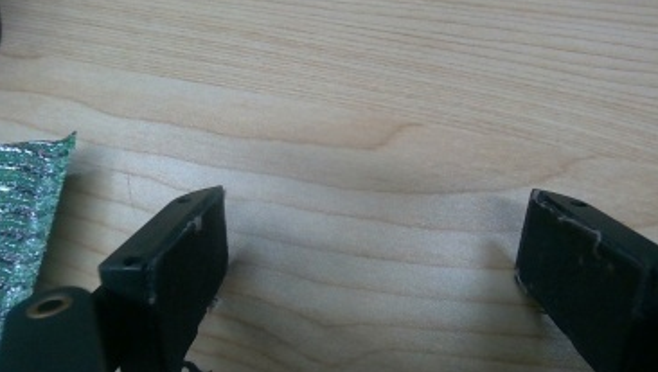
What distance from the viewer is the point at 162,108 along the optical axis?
130mm

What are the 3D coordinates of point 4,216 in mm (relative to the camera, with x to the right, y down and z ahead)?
(-86, 8, 104)

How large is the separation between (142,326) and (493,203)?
0.093m

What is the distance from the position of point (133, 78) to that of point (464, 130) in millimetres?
114

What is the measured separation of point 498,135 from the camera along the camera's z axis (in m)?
0.123

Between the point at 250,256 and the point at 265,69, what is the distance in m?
0.069

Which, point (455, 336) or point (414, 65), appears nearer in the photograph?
point (455, 336)

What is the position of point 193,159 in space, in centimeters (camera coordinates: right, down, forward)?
(-4.1, -0.8, 12.0)

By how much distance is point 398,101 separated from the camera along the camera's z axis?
0.427 ft

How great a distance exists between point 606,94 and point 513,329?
0.296 feet

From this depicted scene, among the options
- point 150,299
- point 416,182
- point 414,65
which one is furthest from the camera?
point 414,65

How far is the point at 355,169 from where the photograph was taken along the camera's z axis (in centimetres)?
11.7

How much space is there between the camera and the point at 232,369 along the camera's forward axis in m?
0.091

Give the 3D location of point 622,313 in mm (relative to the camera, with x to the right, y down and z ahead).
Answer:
(47, 20, 60)

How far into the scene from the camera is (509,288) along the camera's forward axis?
99 millimetres

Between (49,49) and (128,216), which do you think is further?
(49,49)

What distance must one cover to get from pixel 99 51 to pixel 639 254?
16.8 centimetres

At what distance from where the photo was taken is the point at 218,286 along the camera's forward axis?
0.092 m

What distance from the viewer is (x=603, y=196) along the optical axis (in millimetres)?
112

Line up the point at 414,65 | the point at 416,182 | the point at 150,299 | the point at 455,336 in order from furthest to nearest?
1. the point at 414,65
2. the point at 416,182
3. the point at 455,336
4. the point at 150,299

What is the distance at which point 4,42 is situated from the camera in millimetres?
147

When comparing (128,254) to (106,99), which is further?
(106,99)

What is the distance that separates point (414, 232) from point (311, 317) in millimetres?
36
